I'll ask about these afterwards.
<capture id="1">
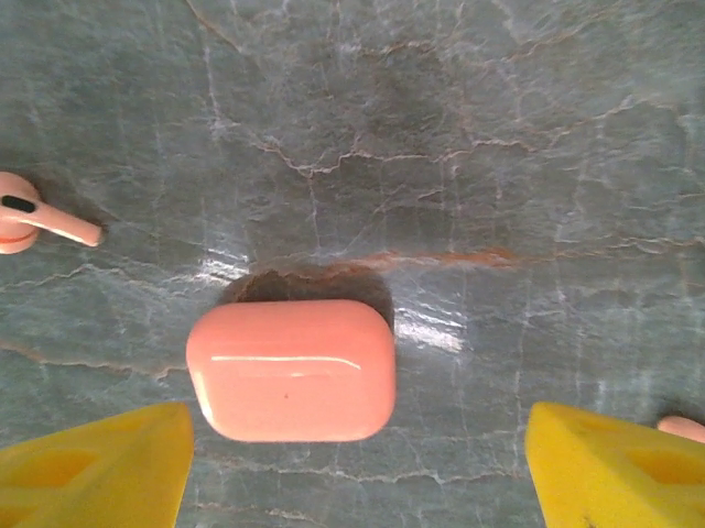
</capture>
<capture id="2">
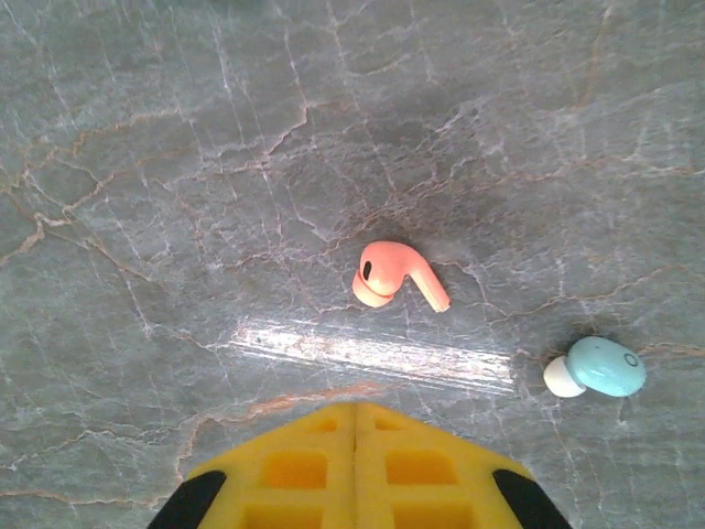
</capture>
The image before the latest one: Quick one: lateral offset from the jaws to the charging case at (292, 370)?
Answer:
0.7 in left, roughly.
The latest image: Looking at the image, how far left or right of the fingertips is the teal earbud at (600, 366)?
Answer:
Roughly 2.8 in right.
